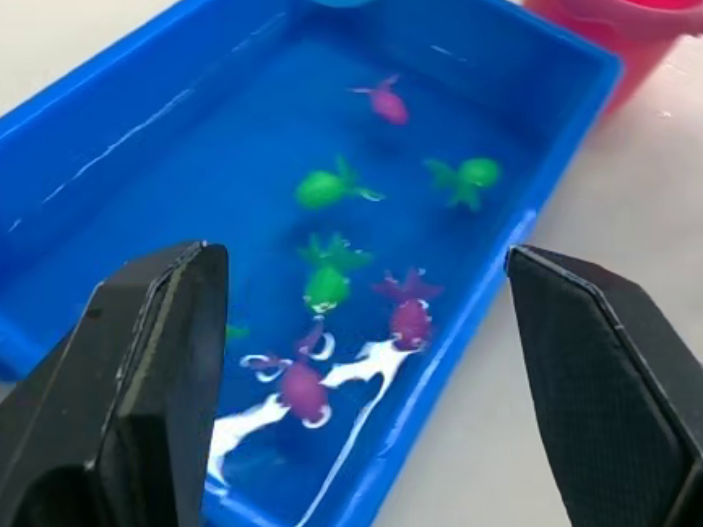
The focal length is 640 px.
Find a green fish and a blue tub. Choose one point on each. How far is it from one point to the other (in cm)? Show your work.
Green fish: pixel (478, 172), depth ≈ 33.7 cm
Blue tub: pixel (185, 135), depth ≈ 31.3 cm
Offset in the image plane ≈ 15.0 cm
Depth offset = 33.7 − 31.3 = 2.4 cm
Straight-line distance = √(offset in the image plane² + depth offset²) = √(15.0² + 2.4²) = 15.2 cm
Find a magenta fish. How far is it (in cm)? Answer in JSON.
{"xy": [409, 321], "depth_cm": 26.9}
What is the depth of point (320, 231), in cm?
29.7
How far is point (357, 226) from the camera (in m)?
0.302
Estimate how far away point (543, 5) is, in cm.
37.7
